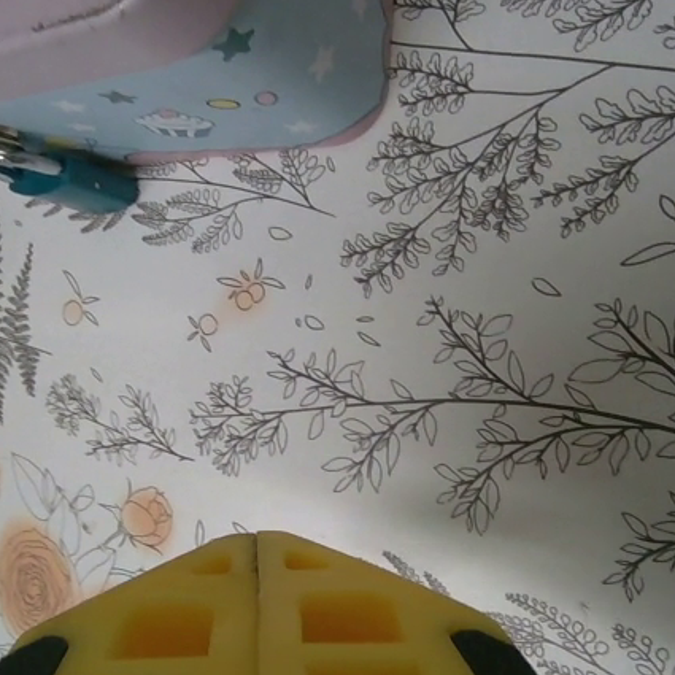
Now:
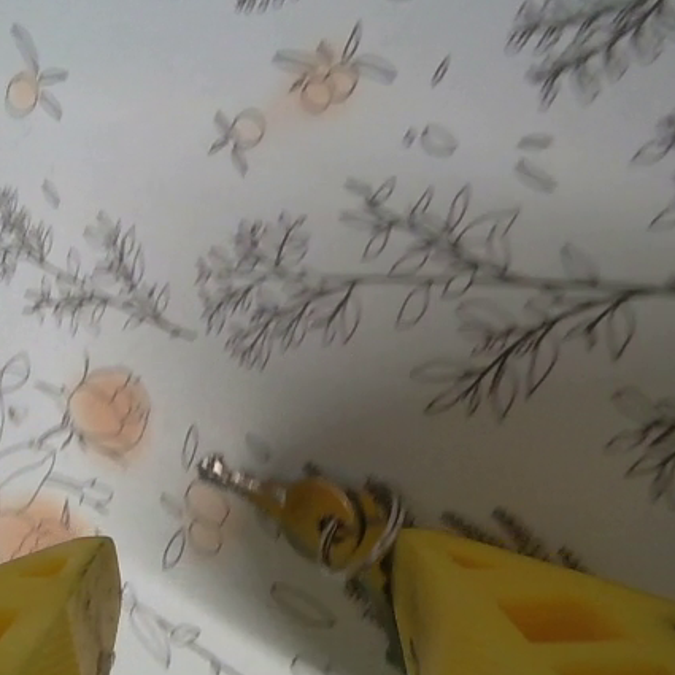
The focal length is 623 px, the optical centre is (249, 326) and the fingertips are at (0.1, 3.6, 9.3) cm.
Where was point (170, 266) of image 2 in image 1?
[173, 415]
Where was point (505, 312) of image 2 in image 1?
[367, 423]
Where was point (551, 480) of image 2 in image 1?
[412, 527]
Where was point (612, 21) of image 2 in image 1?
[391, 247]
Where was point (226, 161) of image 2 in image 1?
[198, 344]
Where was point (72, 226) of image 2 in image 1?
[111, 396]
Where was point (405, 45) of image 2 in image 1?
[287, 268]
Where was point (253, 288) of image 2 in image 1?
[223, 424]
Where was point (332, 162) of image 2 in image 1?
[258, 341]
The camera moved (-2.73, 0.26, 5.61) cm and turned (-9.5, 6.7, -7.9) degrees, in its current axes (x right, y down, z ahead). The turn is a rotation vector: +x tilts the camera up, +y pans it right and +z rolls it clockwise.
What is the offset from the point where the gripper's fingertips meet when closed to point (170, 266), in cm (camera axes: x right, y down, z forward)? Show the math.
In image 1: (173, 415)
Lens distortion: small
Without the rotation = (173, 415) rotated by (9.5, -6.7, 7.9) degrees = (94, 296)
Disparity in x = 94 − 170 = -76 px
Pixels from centre = 94 − 249 = -155 px
Depth = (focal length × move right − pixels from centre × move ahead) / disparity = (623 × (-2.73) − (-155) × 5.61) / (-76) = (-1700.79 − (-869.55)) / (-76) = -831.24 / (-76) = 10.9 cm
Right of the camera = (x − centre x) × depth / focal length = (170 − 249) × 10.9 / 623 = -1.4 cm
Down from the camera = (y − centre y) × depth / focal length = (266 − 326) × 10.9 / 623 = -1.0 cm
From the fingertips = (right, down, depth) − fingertips = (-1.4, -1.0, 10.9) − (0.1, 3.6, 9.3) = (-1.5, -4.6, 1.6) cm
Between the fingers? no
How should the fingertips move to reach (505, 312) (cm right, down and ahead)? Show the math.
In image 1: (367, 423)
Lens distortion: small
Without the rotation = (367, 423) rotated by (9.5, -6.7, 7.9) degrees = (285, 328)
Disparity in x = 285 − 505 = -220 px
Pixels from centre = 285 − 249 = 36 px
Depth = (focal length × move right − pixels from centre × move ahead) / disparity = (623 × (-2.73) − 36 × 5.61) / (-220) = (-1700.79 − 201.96) / (-220) = -1902.75 / (-220) = 8.6 cm
Right of the camera = (x − centre x) × depth / focal length = (505 − 249) × 8.6 / 623 = 3.5 cm
Down from the camera = (y − centre y) × depth / focal length = (312 − 326) × 8.6 / 623 = -0.2 cm
From the fingertips = (right, down, depth) − fingertips = (3.5, -0.2, 8.6) − (0.1, 3.6, 9.3) = (3.4, -3.8, -0.7) cm
Between the fingers? no
